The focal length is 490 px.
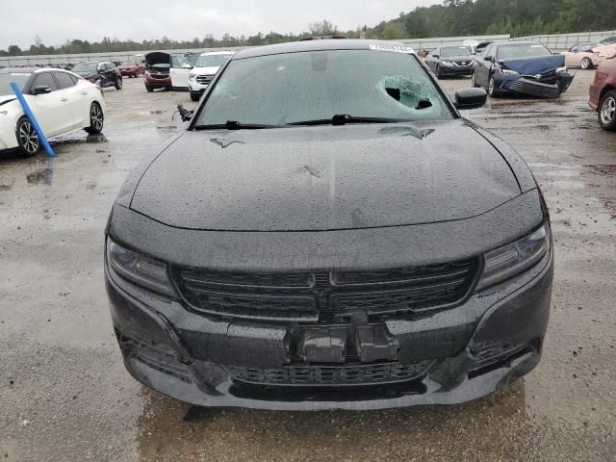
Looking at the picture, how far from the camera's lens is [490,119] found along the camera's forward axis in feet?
33.8

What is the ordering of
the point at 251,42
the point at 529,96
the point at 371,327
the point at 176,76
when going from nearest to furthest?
the point at 371,327, the point at 529,96, the point at 176,76, the point at 251,42

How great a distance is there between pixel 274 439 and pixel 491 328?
0.95 metres

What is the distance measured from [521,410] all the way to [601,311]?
1147mm

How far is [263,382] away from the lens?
1.77m

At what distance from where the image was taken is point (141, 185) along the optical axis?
2.14m

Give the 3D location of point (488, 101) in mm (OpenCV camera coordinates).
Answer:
(4883, -3503, 13367)

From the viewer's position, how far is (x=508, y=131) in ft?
29.1

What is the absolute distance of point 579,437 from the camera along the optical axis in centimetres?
194

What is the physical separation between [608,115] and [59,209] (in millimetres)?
8408

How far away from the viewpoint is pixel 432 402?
5.63 feet

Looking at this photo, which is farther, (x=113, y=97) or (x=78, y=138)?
(x=113, y=97)

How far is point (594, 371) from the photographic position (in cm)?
233

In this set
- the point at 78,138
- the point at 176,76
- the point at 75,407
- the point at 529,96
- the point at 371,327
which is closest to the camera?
the point at 371,327

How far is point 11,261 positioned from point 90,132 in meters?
7.41

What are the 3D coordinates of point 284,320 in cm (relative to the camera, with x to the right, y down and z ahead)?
(-8, 30, 167)

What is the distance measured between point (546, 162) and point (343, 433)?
5.68 m

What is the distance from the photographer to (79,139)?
10.3 m

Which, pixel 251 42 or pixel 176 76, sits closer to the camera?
pixel 176 76

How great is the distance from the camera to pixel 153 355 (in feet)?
6.15

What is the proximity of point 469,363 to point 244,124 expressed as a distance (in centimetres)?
178

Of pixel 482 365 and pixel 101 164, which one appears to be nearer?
pixel 482 365

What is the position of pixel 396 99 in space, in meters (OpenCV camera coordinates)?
(0.52, -0.77, 2.91)
